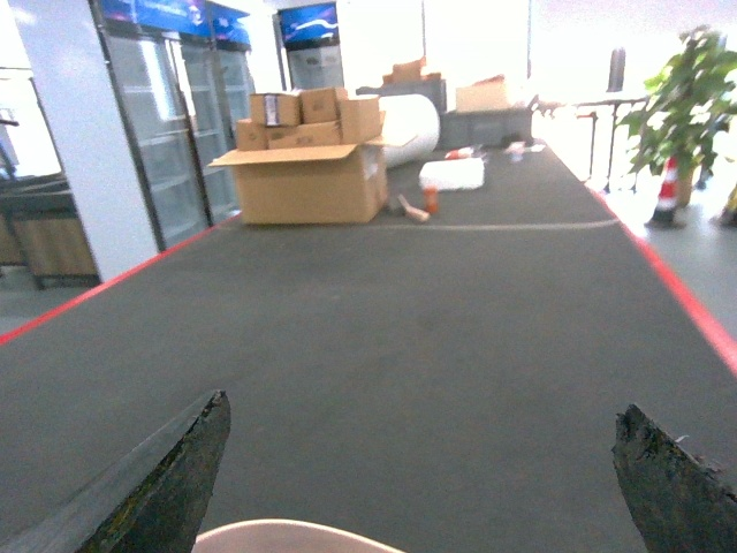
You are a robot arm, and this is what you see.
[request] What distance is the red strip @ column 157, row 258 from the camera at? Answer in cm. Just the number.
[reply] 131
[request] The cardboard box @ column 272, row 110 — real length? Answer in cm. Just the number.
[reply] 15
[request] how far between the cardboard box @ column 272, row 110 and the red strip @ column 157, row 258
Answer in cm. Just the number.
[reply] 56
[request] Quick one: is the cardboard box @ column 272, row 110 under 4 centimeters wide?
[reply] No.
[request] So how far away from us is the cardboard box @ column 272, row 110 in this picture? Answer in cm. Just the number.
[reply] 139
